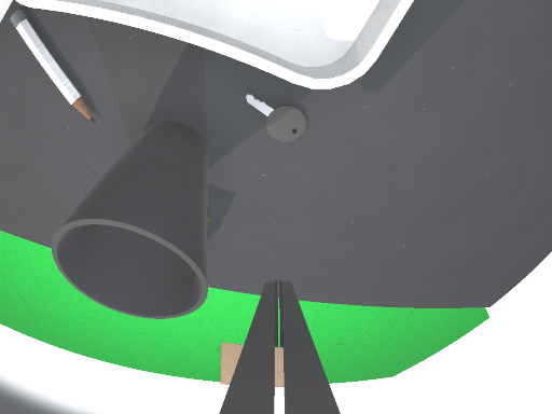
Between the key seen at 280,120 and the cup seen at 152,208, the greater distance from the camera belongs to the key.
From the camera's viewpoint, the farther of the pencil seen at 49,63 and the spot at 543,276 is the spot at 543,276.
The vector from the key seen at 280,120 to the pencil seen at 49,63 has a length of 17.2 centimetres.
The camera sees the spot at 530,152 at a depth of 21.5 centimetres.
